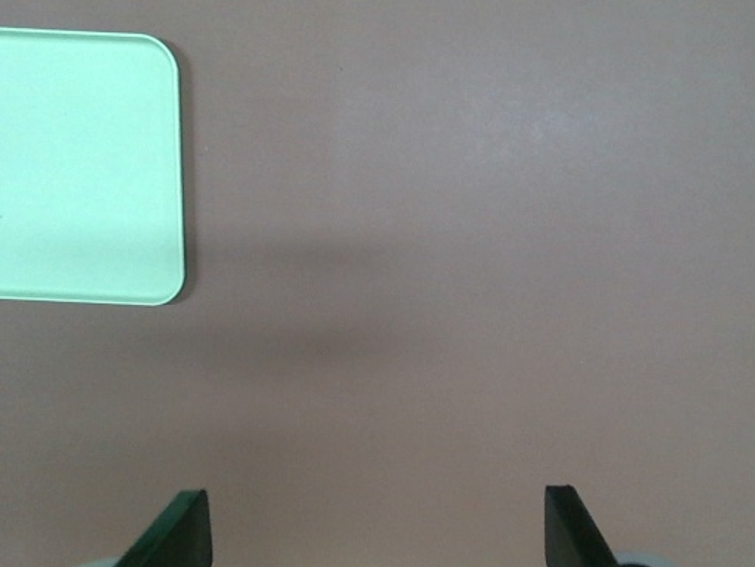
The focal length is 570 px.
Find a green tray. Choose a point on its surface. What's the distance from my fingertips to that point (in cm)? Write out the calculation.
Where the fingertips would meet: pixel (378, 495), depth ≈ 16.4 cm
Green tray: pixel (64, 196), depth ≈ 57.4 cm
Forward = object depth - fingertip depth = 57.4 - 16.4 = 41.0 cm
Right of the fingertips ≈ -34.7 cm
Down from the fingertips ≈ -15.3 cm
Distance = √(forward² + right² + down²) = √(41.0² + (-34.7)² + (-15.3)²) = 55.8 cm
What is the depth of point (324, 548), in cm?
65.4
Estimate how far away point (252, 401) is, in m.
0.619
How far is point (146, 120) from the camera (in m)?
0.559
